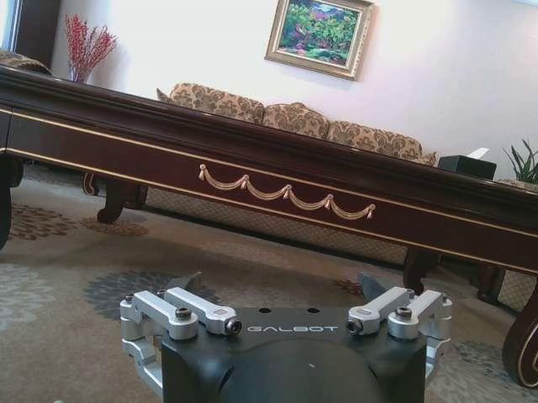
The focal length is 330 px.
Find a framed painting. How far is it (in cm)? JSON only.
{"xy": [318, 35], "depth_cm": 277.7}
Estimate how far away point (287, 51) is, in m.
2.797
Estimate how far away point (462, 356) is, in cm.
97.6
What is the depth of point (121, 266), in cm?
106.0
